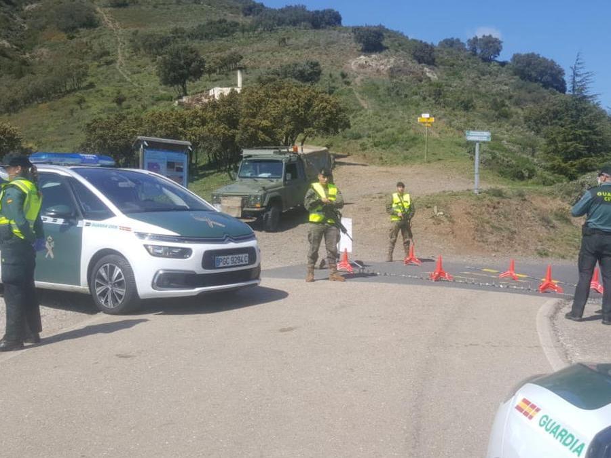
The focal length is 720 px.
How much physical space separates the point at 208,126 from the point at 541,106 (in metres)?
44.8

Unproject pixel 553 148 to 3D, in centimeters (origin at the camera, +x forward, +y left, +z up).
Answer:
(3331, -1160, 375)

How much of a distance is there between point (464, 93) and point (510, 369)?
6229 cm

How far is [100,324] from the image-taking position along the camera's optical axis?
28.2 ft

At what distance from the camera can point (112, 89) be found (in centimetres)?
6192

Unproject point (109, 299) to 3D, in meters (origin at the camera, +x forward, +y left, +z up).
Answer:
(9.01, 2.40, -0.87)

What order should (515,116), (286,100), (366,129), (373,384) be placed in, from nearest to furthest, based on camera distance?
1. (373,384)
2. (286,100)
3. (366,129)
4. (515,116)

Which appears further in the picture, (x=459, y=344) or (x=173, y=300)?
(x=173, y=300)

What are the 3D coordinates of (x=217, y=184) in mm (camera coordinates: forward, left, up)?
(30439, 3661, 1871)

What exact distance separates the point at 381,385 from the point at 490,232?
49.1ft

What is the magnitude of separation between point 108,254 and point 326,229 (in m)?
3.99

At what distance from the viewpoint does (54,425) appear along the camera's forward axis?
525cm

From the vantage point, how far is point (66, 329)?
27.8 feet

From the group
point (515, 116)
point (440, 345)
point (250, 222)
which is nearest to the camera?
point (440, 345)

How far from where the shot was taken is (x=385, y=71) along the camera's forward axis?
239ft

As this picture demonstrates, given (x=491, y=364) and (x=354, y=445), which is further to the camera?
(x=491, y=364)

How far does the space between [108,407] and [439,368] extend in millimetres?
2887

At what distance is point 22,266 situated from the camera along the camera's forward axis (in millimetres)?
7424

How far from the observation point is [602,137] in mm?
32366

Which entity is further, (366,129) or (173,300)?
(366,129)

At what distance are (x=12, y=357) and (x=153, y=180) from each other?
3.77m

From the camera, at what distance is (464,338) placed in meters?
7.78

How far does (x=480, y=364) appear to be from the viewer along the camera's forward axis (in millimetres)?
6715
